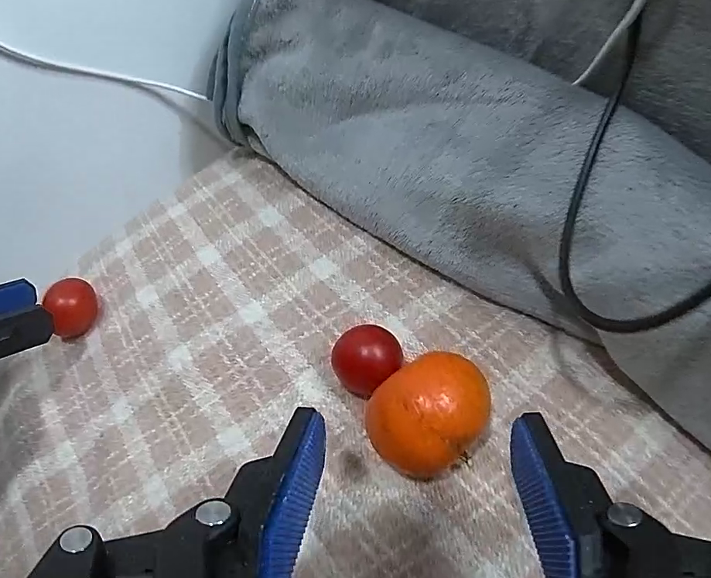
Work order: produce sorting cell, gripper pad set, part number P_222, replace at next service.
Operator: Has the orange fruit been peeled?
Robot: No, it still has its skin on.
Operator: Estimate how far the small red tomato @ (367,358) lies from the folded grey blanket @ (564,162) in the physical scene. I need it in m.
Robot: 0.096
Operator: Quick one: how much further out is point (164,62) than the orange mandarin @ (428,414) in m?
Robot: 0.119
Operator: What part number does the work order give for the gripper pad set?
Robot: P_222
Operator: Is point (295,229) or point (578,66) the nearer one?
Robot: point (578,66)
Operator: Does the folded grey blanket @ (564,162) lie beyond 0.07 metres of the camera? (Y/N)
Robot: Y
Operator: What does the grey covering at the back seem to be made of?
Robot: Soft, fuzzy fabric
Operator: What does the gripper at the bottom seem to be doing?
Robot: Reaching to pick up fruit
